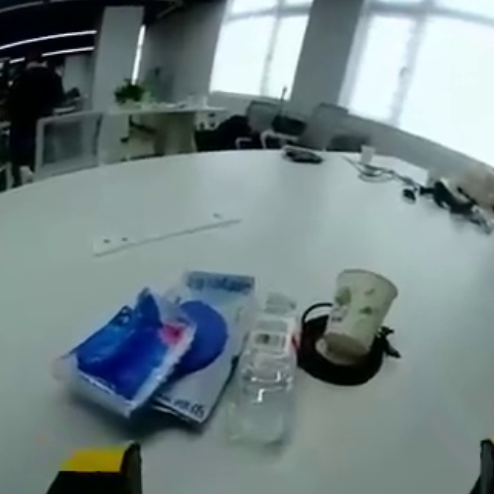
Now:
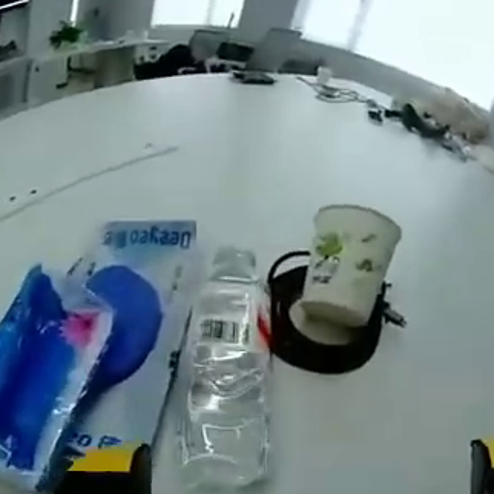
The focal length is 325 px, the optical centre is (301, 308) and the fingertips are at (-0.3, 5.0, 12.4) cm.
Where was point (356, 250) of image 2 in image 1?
[361, 300]
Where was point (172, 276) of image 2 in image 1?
[236, 313]
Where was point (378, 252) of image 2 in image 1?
[376, 301]
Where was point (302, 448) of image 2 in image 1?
[315, 427]
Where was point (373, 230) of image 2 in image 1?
[373, 287]
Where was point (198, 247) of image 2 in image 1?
[255, 295]
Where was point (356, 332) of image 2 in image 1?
[361, 358]
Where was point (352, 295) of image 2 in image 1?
[356, 330]
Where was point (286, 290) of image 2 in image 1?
[313, 330]
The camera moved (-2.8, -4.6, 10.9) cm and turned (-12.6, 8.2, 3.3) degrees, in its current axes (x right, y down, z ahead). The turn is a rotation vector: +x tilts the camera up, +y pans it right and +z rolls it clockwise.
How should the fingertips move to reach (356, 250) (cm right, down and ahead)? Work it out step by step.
Match in image 1: (361, 300)
Lens distortion: small
With the camera's turn undone = (361, 300) rotated by (12.6, -8.2, -3.3) degrees = (312, 225)
Disparity in x = 312 - 356 = -44 px
Pixels from centre = 312 - 301 = 11 px
Depth = (focal length * move right - pixels from centre * move ahead) / disparity = (325 * (-2.8) - 11 * 10.9) / (-44) = (-910 - 119.9) / (-44) = -1029.9 / (-44) = 23.4 cm
Right of the camera = (x - centre x) * depth / focal length = (356 - 301) * 23.4 / 325 = 4.0 cm
Down from the camera = (y - centre y) * depth / focal length = (250 - 308) * 23.4 / 325 = -4.2 cm
From the fingertips = (right, down, depth) - fingertips = (4.0, -4.2, 23.4) - (-0.3, 5.0, 12.4) = (4.3, -9.2, 11.0) cm
Would closing now pinch that exact spot? no
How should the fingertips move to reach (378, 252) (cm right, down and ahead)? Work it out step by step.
Match in image 1: (376, 301)
Lens distortion: small
With the camera's turn undone = (376, 301) rotated by (12.6, -8.2, -3.3) degrees = (327, 226)
Disparity in x = 327 - 378 = -51 px
Pixels from centre = 327 - 301 = 26 px
Depth = (focal length * move right - pixels from centre * move ahead) / disparity = (325 * (-2.8) - 26 * 10.9) / (-51) = (-910 - 283.4) / (-51) = -1193.4 / (-51) = 23.4 cm
Right of the camera ≈ 5.7 cm
Down from the camera ≈ -4.2 cm
From the fingertips = (right, down, depth) - fingertips = (5.7, -4.2, 23.4) - (-0.3, 5.0, 12.4) = (6.0, -9.2, 11.0) cm
Would closing now pinch that exact spot? no
